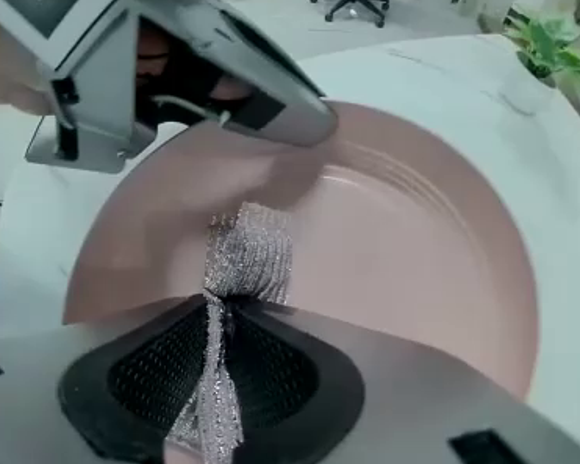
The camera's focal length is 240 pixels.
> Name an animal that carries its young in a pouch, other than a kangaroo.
A wombat carries its young in a pouch.
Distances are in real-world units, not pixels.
> What distance is there between pixel <319, 238> and pixel <46, 72>?
152 millimetres
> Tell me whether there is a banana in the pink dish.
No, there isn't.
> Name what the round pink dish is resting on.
The pink dish is on a white tabletop.
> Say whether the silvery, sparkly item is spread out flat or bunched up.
Bunched up.
> What's the depth to the scrubber seen at <246, 256>?
109 millimetres
